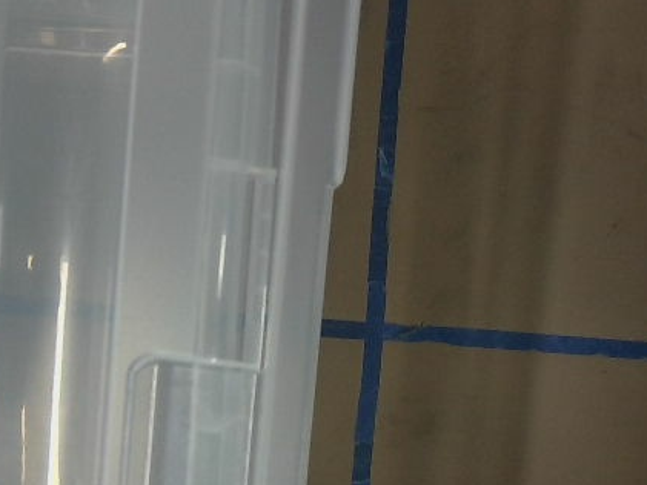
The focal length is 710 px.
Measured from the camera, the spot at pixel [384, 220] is 37.8 cm away.
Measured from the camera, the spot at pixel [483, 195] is 37.5 cm away.
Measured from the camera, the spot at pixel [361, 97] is 37.5 cm away.
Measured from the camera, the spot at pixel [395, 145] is 37.6 cm away.
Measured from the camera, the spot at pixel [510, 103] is 37.2 cm away.
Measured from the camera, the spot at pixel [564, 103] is 37.1 cm away.
